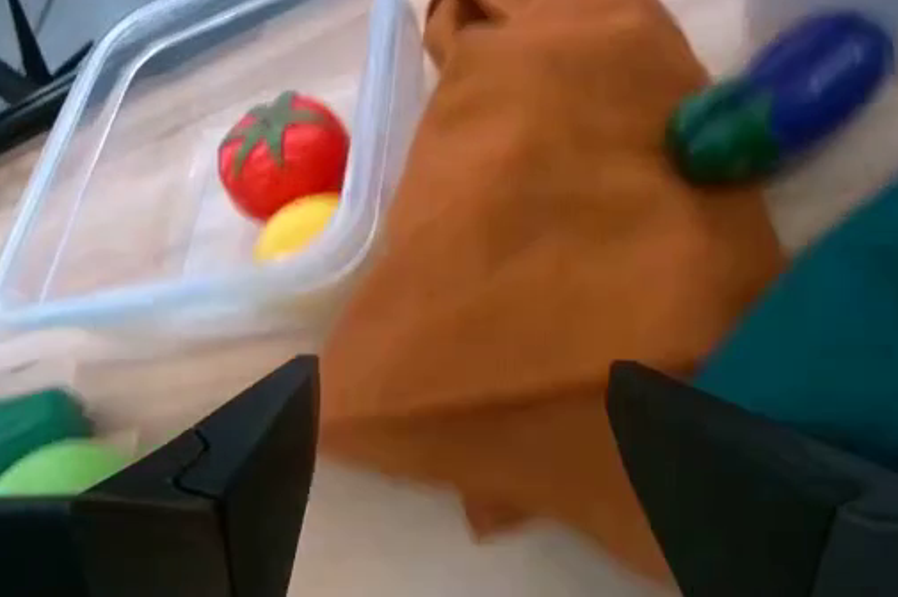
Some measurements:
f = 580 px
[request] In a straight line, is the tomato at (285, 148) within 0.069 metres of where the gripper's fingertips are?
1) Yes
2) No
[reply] 2) No
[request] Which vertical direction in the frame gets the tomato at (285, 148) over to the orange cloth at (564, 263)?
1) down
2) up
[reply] 1) down
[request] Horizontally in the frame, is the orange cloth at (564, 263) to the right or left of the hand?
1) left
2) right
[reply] 2) right
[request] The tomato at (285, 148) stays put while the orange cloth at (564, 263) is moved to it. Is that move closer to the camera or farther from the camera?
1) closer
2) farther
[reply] 2) farther
